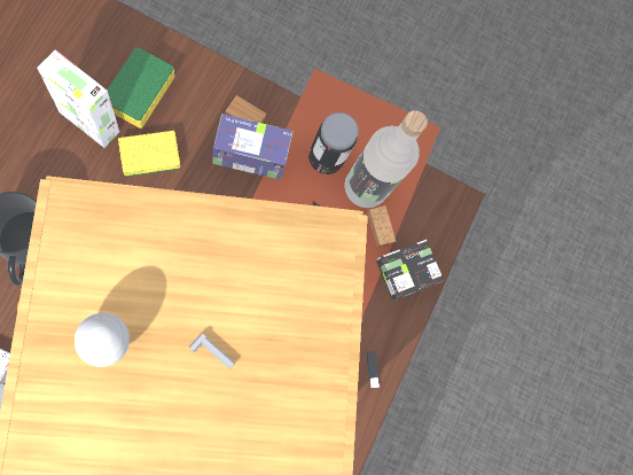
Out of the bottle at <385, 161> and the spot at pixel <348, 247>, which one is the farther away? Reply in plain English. The bottle at <385, 161>.
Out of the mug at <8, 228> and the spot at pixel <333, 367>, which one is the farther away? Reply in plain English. The mug at <8, 228>.
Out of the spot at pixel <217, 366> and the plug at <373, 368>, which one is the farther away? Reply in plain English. The plug at <373, 368>.
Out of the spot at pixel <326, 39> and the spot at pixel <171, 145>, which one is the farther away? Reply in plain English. The spot at pixel <326, 39>.
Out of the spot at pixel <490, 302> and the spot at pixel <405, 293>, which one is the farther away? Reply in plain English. The spot at pixel <490, 302>.
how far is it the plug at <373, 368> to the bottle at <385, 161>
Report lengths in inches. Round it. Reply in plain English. About 13 in, straight-line.
